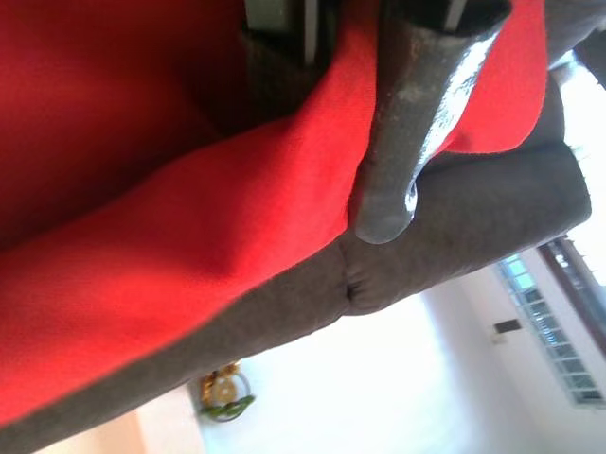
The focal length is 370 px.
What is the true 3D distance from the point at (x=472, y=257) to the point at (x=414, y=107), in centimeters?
about 74.4 centimetres

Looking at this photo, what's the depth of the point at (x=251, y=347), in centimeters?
about 58.8 centimetres

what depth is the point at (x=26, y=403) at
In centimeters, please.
about 6.0 centimetres

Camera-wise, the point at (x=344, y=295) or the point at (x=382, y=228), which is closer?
the point at (x=382, y=228)

